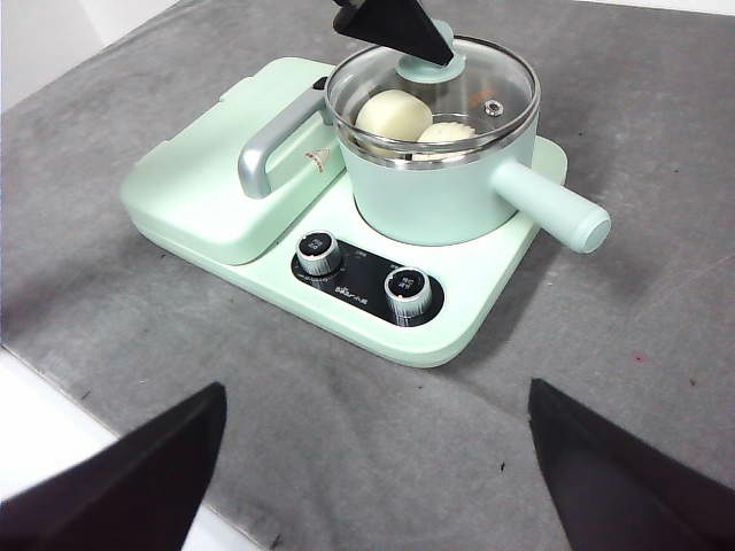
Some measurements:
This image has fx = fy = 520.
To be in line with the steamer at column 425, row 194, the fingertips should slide 1.4 inches right.
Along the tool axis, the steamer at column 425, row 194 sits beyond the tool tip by 10.3 inches.
